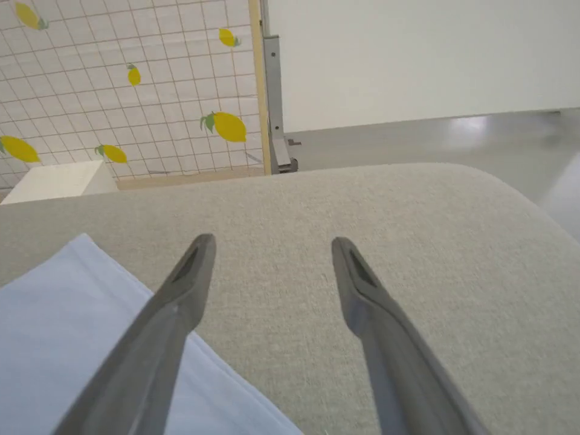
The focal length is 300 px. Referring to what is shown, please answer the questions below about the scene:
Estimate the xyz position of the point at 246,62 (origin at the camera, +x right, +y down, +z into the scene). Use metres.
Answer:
(-0.102, -0.368, 0.692)

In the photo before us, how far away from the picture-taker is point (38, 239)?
0.272m

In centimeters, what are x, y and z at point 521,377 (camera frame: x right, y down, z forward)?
(14.7, 10.2, 19.6)

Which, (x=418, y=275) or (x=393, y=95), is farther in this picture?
(x=393, y=95)

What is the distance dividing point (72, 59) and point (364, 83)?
0.813 m

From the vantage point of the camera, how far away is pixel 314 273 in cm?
24.4

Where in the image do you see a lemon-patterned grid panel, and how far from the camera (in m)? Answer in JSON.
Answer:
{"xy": [56, 90], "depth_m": 0.665}

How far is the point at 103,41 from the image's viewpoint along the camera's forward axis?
0.614 m

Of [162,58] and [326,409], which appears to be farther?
[162,58]

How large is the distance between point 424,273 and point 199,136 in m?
0.711

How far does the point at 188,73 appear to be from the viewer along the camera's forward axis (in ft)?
2.255

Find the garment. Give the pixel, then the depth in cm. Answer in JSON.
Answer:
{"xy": [26, 344], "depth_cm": 18.9}

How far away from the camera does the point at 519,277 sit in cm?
25.6

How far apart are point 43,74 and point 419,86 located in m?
1.073

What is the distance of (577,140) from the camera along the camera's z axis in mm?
1133

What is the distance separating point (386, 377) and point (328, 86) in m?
1.001

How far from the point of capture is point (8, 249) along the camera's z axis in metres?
0.260

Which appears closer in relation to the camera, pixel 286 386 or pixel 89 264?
pixel 286 386

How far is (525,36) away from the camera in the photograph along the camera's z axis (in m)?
0.931
